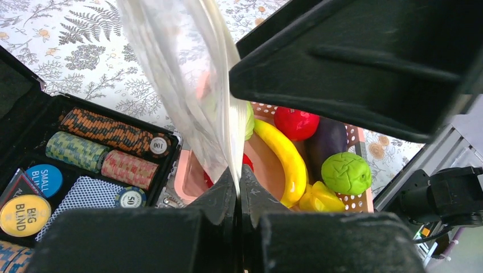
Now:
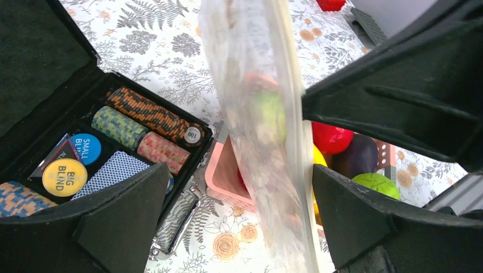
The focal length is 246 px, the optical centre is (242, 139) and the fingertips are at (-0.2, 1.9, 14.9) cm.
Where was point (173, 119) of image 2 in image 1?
[134, 133]
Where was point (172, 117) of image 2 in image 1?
[133, 131]
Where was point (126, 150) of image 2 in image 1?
[89, 174]
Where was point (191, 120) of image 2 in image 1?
[154, 131]
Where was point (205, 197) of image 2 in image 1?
[182, 206]
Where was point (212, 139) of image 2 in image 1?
[179, 146]
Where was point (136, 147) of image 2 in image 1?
[99, 168]
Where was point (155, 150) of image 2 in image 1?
[120, 168]
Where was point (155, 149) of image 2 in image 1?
[119, 167]
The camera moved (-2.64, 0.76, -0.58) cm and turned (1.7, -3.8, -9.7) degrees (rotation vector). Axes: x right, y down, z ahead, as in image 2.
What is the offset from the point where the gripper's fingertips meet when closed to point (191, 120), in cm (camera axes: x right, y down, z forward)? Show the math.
In image 1: (154, 131)
Lens distortion: small
With the camera's turn undone = (154, 131) rotated by (-1.7, 3.8, 9.7) degrees = (174, 125)
Parallax in x = 174 - 191 = -17 px
Pixels from centre = 174 - 242 = -68 px
Depth = (focal length · move right - pixels from centre · move ahead) / parallax = (246 · (-2.64) - (-68) · (-0.58)) / (-17) = (-649.44 - 39.44) / (-17) = -688.88 / (-17) = 40.5 cm
Right of the camera ≈ -8.5 cm
Down from the camera ≈ -3.0 cm
Offset = (right, down, depth) - fingertips = (-8.5, -3.0, 40.5) - (-0.2, 1.9, 14.9) = (-8.3, -4.9, 25.6) cm
Between the fingers? no
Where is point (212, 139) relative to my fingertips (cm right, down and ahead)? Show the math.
In image 1: (179, 146)
Lens distortion: small
With the camera's turn undone = (179, 146) rotated by (-1.7, 3.8, 9.7) degrees = (195, 144)
Parallax in x = 195 - 212 = -17 px
Pixels from centre = 195 - 242 = -47 px
Depth = (focal length · move right - pixels from centre · move ahead) / parallax = (246 · (-2.64) - (-47) · (-0.58)) / (-17) = (-649.44 - 27.26) / (-17) = -676.7 / (-17) = 39.8 cm
Right of the camera = (x - centre x) · depth / focal length = (212 - 242) · 39.8 / 246 = -4.9 cm
Down from the camera = (y - centre y) · depth / focal length = (139 - 139) · 39.8 / 246 = 0.0 cm
Offset = (right, down, depth) - fingertips = (-4.9, 0.0, 39.8) - (-0.2, 1.9, 14.9) = (-4.7, -1.9, 24.9) cm
Between the fingers? no
